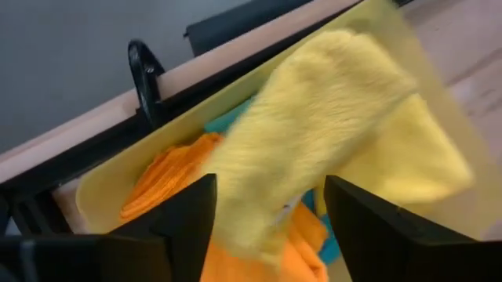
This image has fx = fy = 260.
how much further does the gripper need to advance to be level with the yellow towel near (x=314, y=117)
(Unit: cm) 6.2
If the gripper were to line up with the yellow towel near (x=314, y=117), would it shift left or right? right
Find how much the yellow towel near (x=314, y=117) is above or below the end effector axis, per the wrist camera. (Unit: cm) 1.5 up
